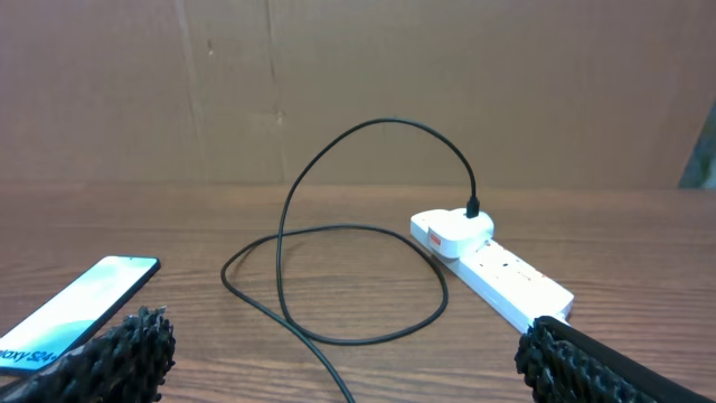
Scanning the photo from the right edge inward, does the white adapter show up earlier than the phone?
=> yes
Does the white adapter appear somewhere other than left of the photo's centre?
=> yes
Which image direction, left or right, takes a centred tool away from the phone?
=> right
